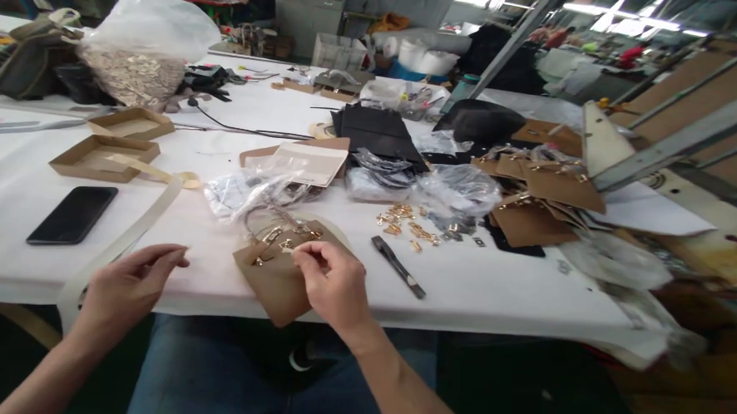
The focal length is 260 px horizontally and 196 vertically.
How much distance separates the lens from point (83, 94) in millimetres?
568

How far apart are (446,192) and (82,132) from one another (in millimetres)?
964

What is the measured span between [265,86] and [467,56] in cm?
349.8

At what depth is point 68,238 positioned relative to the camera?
1.263ft

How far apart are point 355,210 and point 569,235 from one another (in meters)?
0.568

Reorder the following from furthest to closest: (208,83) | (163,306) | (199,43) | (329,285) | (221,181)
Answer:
(208,83)
(199,43)
(221,181)
(163,306)
(329,285)

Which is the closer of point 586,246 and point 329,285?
point 329,285

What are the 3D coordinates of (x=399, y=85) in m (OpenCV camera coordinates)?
(0.137, -0.711, 1.101)

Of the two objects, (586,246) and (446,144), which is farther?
(446,144)

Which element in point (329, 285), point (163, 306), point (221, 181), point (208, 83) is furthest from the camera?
point (208, 83)

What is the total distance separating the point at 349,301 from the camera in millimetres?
336

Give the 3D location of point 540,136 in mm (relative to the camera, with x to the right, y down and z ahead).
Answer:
(770, -434, 1304)

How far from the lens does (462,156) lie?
89.8 centimetres

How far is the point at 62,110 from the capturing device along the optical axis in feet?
1.842

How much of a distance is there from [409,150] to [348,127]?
0.219 m

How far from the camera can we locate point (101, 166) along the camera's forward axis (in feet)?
1.490

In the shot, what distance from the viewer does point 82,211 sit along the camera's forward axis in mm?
413

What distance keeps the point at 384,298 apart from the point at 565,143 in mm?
1427

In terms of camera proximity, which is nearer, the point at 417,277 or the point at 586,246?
the point at 417,277

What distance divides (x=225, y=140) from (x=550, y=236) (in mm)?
941

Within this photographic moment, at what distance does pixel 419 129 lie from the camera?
1.061 metres

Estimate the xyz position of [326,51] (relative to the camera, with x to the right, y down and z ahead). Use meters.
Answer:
(-0.421, -2.149, 2.413)

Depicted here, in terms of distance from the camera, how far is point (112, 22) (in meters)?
0.520
